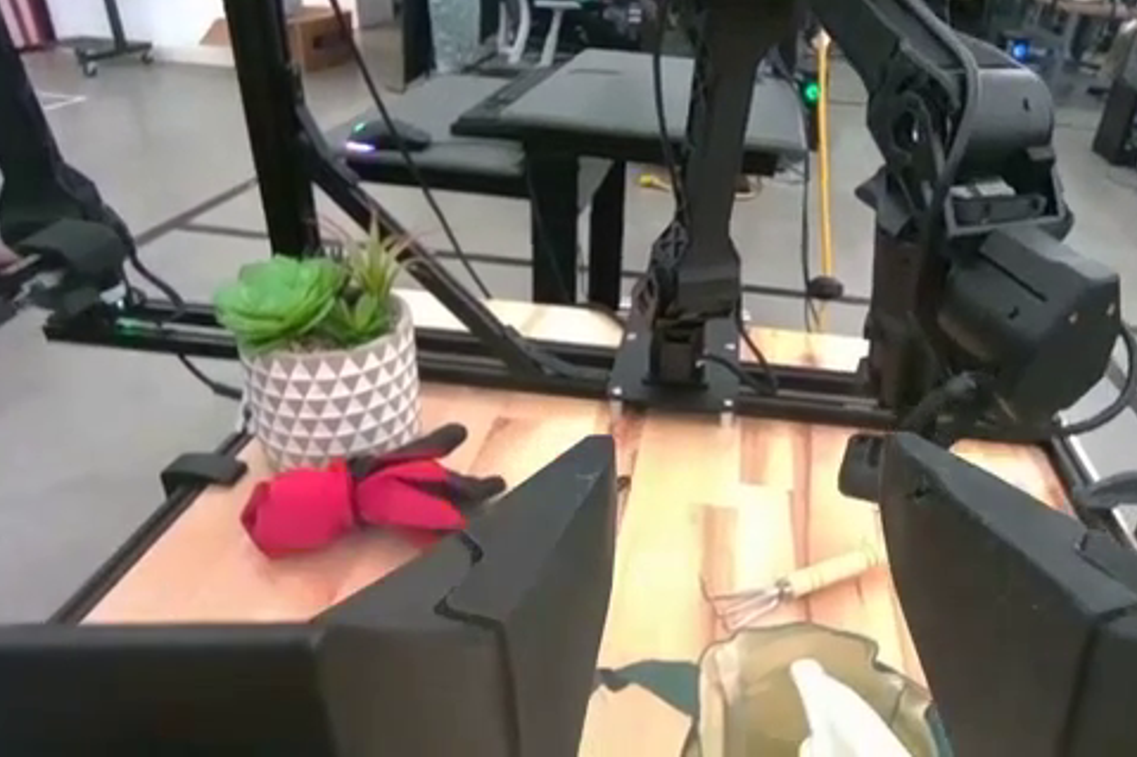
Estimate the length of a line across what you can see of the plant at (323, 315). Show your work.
True size ≈ 7.4 cm
Endpoints: (306, 259), (333, 348)
Size in the image = √((333 − 306)² + (348 − 259)²) = 93 px
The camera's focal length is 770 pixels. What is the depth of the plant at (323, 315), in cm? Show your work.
Distance from the camera = focal length × true size ÷ size in the image = 770 × 7.4 ÷ 93 = 61.3 cm
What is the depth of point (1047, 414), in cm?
36.8
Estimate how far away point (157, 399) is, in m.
2.074
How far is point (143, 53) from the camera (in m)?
5.116
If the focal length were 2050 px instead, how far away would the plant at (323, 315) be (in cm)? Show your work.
Distance from the camera = focal length × true size ÷ size in the image = 2050 × 7.4 ÷ 93 = 163.1 cm
